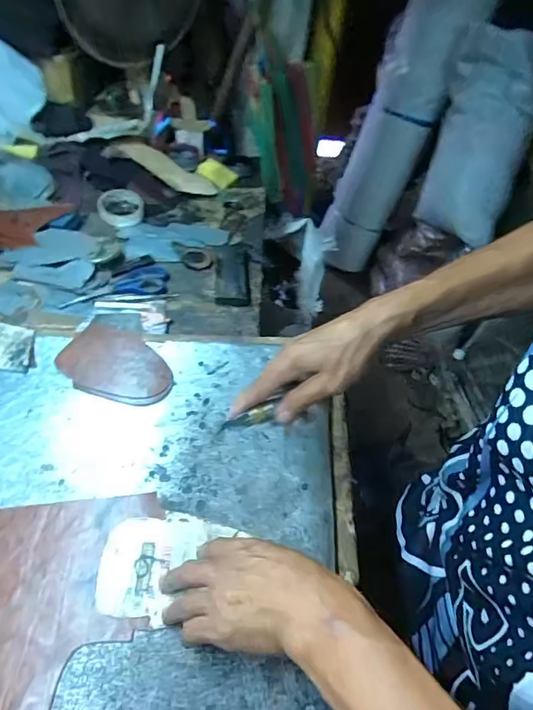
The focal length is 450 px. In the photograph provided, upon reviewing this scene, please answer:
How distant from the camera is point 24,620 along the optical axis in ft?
1.20

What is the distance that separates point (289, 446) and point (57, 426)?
26.7cm

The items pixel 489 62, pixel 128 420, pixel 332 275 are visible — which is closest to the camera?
pixel 128 420

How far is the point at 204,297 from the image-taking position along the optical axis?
717 mm

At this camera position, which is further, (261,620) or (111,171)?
(111,171)

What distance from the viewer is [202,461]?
484 mm

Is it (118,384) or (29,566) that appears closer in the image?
(29,566)

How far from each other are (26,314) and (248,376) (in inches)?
14.56

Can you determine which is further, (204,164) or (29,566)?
(204,164)

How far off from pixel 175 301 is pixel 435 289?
42.9cm

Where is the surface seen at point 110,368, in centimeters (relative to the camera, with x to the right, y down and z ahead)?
(-19.9, 1.7, 56.5)

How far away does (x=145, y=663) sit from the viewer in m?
0.35

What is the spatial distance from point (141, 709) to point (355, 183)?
2.27 metres

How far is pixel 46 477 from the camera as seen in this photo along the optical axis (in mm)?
463

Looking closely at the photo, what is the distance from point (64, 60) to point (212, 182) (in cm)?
42.6

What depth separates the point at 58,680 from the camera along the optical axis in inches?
13.43

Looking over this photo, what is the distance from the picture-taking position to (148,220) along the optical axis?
91.0 cm

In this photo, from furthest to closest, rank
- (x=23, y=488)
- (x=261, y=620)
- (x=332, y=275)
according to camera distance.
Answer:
(x=332, y=275) → (x=23, y=488) → (x=261, y=620)

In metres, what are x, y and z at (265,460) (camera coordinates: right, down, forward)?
(-0.001, 0.116, 0.487)

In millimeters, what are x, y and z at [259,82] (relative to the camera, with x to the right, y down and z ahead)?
(-15, -591, 980)

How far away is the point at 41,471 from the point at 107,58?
1.02m

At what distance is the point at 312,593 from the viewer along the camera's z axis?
284 millimetres

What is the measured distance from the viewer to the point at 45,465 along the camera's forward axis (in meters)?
0.47
